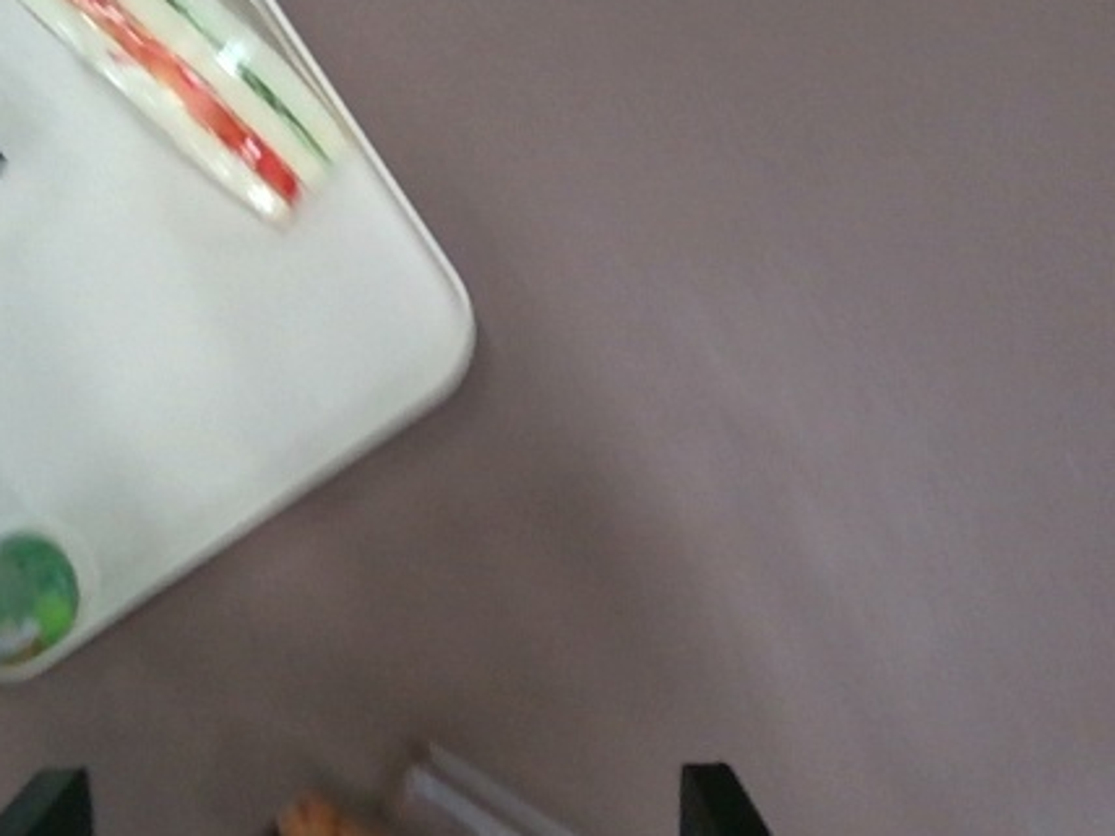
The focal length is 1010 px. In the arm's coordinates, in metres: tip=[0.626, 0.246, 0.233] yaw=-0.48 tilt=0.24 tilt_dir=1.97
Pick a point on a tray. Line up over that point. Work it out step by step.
Tray: at (126, 371)
Spot straight below the gripper: (555, 581)
Gap right in the image ~ -0.178 m
Gap up in the image ~ 0.088 m
Image right, in the arm's axes = (cos(yaw), sin(yaw)) = (cos(-0.48), sin(-0.48)) = (0.887, -0.462)
Image up, in the arm's axes = (-sin(yaw), cos(yaw)) = (0.462, 0.887)
Move = gap right * image right + gap up * image up = -0.178 * (0.887, -0.462) + 0.088 * (0.462, 0.887) = (-0.117, 0.160) m
Goal = tip + move = (0.626, 0.246) + (-0.117, 0.160) = (0.509, 0.406) m
Length of the move = sqrt((-0.117)**2 + 0.160**2) = 0.198 m
Already lined up (within 0.02 m)? 0.198 >= 0.02, so no
